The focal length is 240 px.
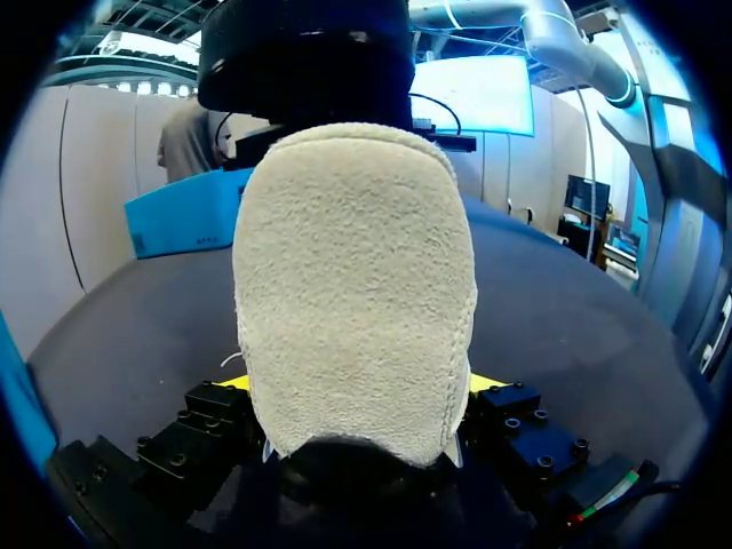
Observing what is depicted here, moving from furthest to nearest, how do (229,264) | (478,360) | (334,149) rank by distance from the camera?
(229,264) > (478,360) > (334,149)

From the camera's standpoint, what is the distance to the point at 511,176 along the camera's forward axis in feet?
5.87

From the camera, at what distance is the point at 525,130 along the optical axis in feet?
3.77

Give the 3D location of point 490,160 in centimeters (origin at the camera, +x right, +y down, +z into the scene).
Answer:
(114.8, -109.0, 179.2)

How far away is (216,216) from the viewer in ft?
1.17

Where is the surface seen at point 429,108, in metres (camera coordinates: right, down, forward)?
(0.530, -1.394, 1.542)

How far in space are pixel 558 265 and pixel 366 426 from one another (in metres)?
0.37

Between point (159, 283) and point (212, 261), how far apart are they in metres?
0.10

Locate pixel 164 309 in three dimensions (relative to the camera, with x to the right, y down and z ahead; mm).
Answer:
(-228, 33, 205)

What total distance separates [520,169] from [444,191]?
2451 millimetres

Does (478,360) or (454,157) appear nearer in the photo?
(478,360)

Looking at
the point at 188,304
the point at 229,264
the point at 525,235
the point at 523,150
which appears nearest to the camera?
the point at 188,304

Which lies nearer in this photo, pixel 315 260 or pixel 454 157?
pixel 315 260

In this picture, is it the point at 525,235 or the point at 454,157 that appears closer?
the point at 525,235

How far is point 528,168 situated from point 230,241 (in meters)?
2.45

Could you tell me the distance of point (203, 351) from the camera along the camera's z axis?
153 mm

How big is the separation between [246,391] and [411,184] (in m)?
0.08

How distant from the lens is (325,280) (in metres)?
0.05

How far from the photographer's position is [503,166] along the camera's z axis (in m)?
1.76

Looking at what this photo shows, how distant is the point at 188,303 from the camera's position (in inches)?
8.55

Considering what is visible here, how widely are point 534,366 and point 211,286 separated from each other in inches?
13.06

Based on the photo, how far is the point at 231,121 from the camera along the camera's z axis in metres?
1.90

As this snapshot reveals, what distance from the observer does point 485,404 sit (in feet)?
0.21
